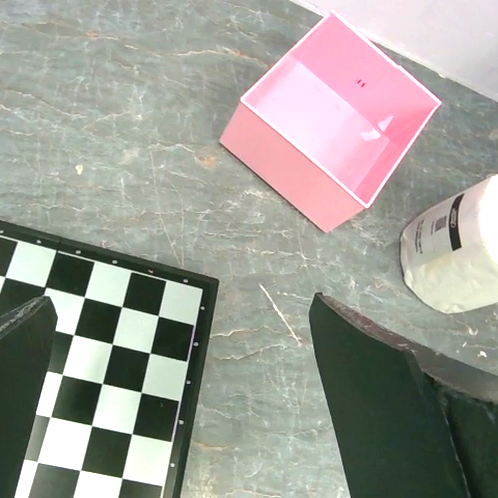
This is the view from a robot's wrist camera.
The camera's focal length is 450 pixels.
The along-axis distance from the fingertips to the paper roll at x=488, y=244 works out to 0.160 meters.
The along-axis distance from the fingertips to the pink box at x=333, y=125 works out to 0.351 meters.
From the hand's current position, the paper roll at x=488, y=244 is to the right.
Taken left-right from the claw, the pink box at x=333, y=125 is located 0.169 meters to the right.
